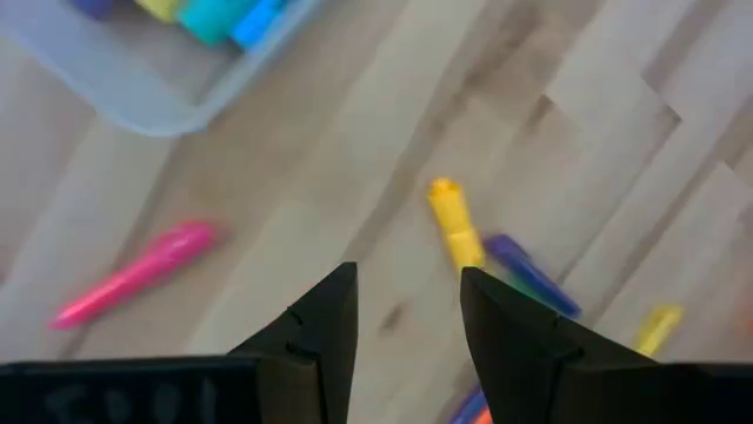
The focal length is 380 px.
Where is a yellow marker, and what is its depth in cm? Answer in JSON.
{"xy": [453, 224], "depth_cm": 20.8}
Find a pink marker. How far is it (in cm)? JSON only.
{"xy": [134, 273], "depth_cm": 17.9}
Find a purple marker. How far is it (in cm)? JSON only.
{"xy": [531, 273], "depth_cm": 22.7}
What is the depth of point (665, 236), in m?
0.248
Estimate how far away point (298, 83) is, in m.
0.180
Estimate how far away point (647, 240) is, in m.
0.246
